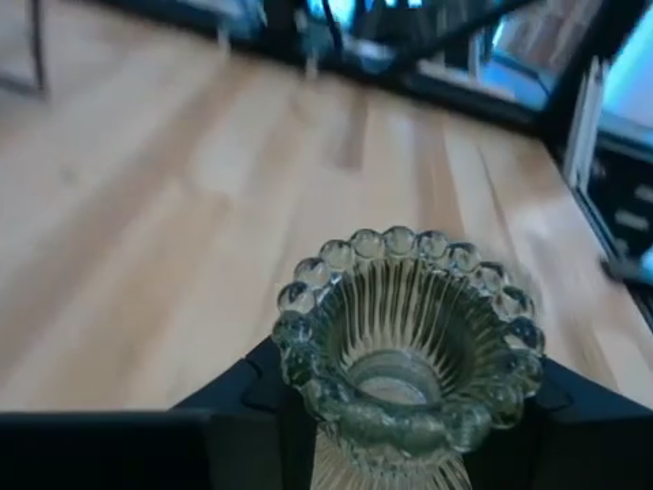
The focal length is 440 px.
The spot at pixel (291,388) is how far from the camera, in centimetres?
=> 6.6
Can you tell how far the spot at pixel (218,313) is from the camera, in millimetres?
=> 239
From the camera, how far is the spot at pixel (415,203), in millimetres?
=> 376
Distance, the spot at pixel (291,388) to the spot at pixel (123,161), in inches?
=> 11.9
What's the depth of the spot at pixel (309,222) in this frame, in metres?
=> 0.320
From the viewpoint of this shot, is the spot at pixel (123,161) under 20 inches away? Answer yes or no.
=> Yes.
